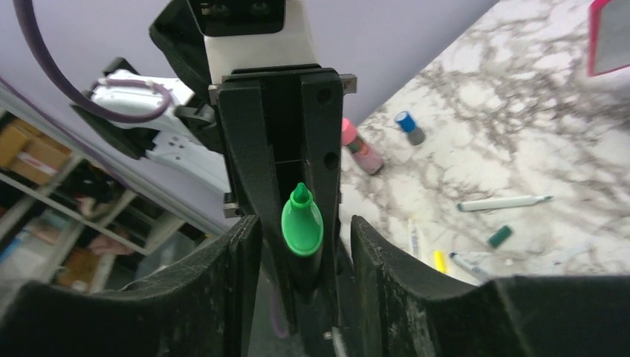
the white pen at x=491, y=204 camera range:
427 millimeters
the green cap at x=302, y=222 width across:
16 millimeters
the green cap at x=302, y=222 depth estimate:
123 millimeters
